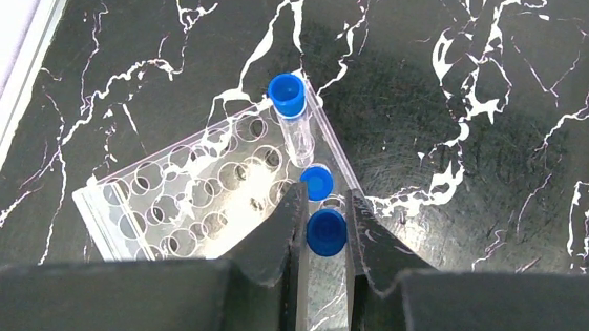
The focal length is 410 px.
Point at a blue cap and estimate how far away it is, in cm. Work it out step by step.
Position in the image: (327, 226)
Edge pixels: (326, 209), (326, 255)
Size in the image = 255 - 209 = 46 px
True size ≈ 1.5 cm
Depth = focal length * true size / size in the image = 410 * 1.5 / 46 = 13.4 cm
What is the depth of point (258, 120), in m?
0.238
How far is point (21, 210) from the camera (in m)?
0.238
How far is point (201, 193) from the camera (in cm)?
23.8
